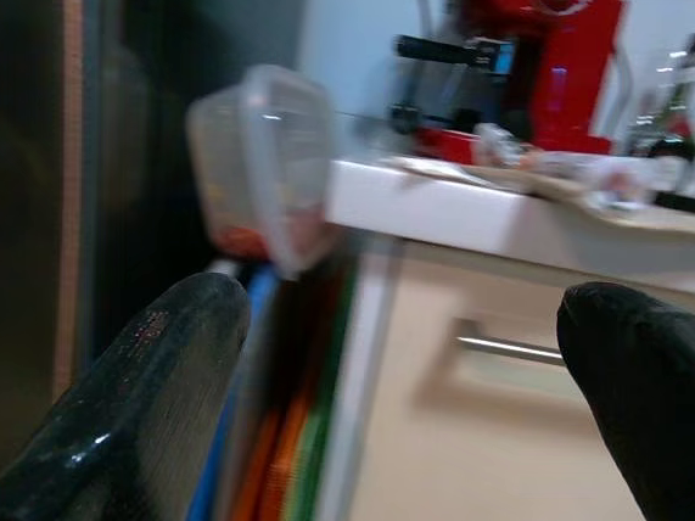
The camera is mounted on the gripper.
more remote of the surface at column 97, row 205 and the surface at column 329, row 395: surface at column 329, row 395
the surface at column 201, row 312 depth (from camera) (cm): 8
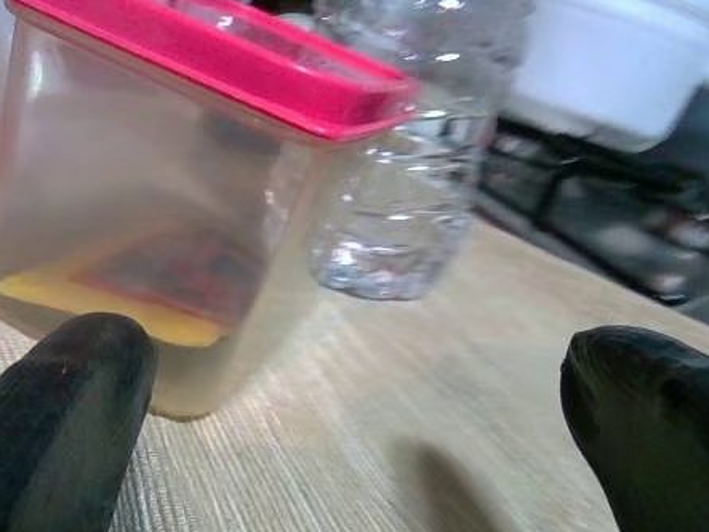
more remote of the surface at column 274, row 268 and the surface at column 469, row 61: surface at column 469, row 61
the surface at column 125, row 295 depth (from camera) (cm): 13
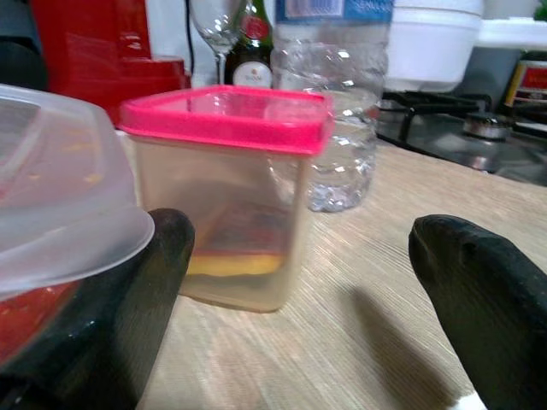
more remote of the pink lid at column 226, row 128 and the surface at column 365, row 153: surface at column 365, row 153
the surface at column 373, row 332 depth (from camera) (cm): 12
